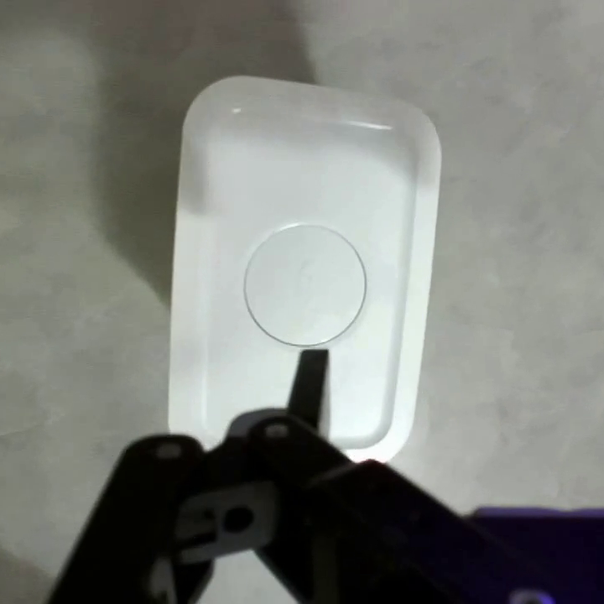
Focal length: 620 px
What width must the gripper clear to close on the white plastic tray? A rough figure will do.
11 cm
